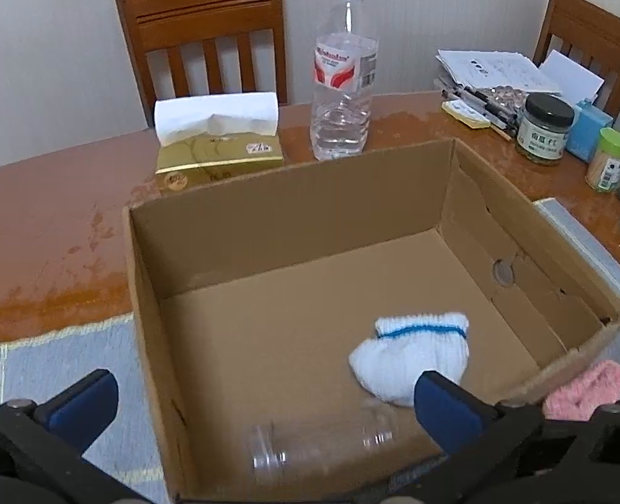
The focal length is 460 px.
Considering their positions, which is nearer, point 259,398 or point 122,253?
point 259,398

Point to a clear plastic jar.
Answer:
(322, 447)

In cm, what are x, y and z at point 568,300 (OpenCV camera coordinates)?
(19.5, 3.4, 30.6)

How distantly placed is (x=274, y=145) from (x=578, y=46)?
116.5 cm

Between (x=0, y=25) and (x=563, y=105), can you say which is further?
(x=0, y=25)

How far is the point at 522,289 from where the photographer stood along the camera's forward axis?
35.6cm

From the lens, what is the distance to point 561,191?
53.2 cm

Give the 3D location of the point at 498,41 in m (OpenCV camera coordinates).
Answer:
(0.624, -0.679, 1.301)

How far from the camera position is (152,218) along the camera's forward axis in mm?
327

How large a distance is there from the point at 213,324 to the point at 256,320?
1.39 inches

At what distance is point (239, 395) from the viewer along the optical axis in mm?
324

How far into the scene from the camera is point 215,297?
0.390 meters

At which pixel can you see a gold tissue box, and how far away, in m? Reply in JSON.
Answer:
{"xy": [219, 146], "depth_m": 0.470}

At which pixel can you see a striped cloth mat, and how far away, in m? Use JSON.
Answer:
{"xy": [23, 376], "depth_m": 0.322}

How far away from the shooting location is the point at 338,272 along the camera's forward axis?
41.6 centimetres

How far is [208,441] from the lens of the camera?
29.6cm

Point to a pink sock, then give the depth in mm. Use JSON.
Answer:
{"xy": [581, 392], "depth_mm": 244}

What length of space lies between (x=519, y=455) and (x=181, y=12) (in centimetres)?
107.5

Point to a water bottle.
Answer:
(343, 72)

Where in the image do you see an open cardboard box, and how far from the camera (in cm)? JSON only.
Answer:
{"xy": [284, 220], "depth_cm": 38.0}

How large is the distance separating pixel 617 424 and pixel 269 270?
35.1 centimetres

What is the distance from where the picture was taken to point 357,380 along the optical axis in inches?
13.21

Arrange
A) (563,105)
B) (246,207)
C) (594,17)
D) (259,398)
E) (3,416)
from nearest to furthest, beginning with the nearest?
(3,416), (259,398), (246,207), (563,105), (594,17)
